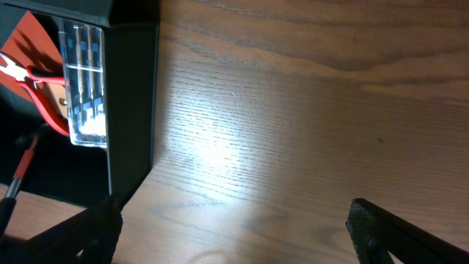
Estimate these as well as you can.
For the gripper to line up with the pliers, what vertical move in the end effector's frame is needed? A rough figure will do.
up 24 millimetres
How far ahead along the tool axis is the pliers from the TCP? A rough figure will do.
161 millimetres
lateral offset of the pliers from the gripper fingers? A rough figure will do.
left 203 millimetres
